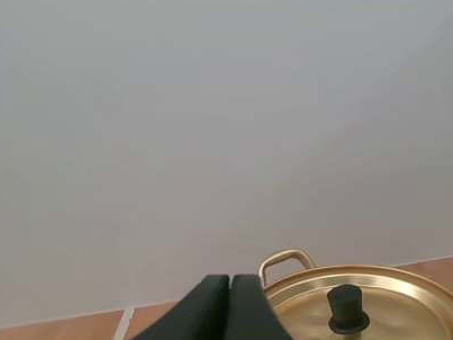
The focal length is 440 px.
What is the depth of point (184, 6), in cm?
41.8
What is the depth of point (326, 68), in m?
0.447
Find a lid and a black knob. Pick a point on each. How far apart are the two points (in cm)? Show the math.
Lid: pixel (383, 328), depth ≈ 29.4 cm
Black knob: pixel (349, 321), depth ≈ 29.1 cm
Difference across the image ≈ 2.5 cm
Depth difference = 29.4 − 29.1 = 0.3 cm
Total distance = √(difference across the image² + depth difference²) = √(2.5² + 0.3²) = 2.5 cm
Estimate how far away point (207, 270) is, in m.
0.503
